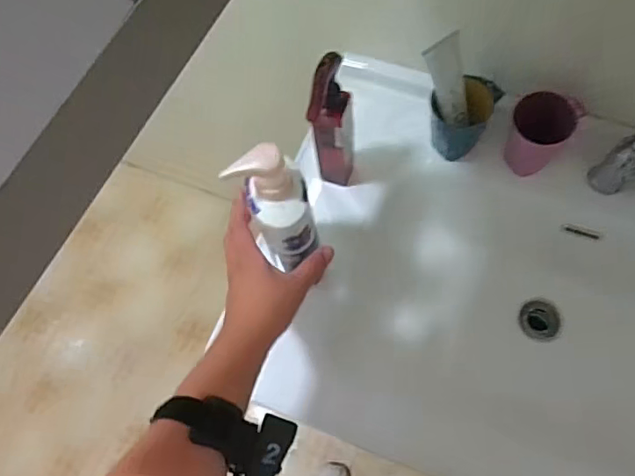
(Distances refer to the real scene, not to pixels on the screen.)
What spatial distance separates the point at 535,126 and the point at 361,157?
222 mm

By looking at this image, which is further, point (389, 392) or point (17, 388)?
point (17, 388)

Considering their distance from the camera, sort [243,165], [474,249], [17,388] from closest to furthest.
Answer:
[243,165] < [474,249] < [17,388]

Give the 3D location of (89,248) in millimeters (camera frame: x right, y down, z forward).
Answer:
(-664, 32, 1550)

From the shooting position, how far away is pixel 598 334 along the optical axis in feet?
2.462

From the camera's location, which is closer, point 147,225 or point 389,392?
point 389,392

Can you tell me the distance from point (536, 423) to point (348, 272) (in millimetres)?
368

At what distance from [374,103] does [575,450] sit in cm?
59.5

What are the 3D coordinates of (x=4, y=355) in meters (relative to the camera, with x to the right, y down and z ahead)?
(-0.864, 0.324, 1.478)

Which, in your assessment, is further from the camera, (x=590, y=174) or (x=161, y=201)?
(x=161, y=201)

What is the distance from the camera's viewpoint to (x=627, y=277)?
2.348 feet

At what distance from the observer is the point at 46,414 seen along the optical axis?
1498mm

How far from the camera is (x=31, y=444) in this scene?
1.475m

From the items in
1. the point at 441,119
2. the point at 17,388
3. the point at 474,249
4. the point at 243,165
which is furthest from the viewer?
the point at 17,388

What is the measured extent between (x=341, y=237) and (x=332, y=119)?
27.4cm

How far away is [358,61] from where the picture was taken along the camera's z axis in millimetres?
770

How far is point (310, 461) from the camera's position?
4.369ft

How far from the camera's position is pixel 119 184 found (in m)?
1.539

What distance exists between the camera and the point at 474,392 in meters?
0.839

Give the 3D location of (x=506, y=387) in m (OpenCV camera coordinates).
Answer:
(0.297, 0.235, 0.822)

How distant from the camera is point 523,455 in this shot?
805 mm

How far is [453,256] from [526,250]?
4.30 inches

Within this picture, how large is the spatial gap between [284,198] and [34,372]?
1.322 metres
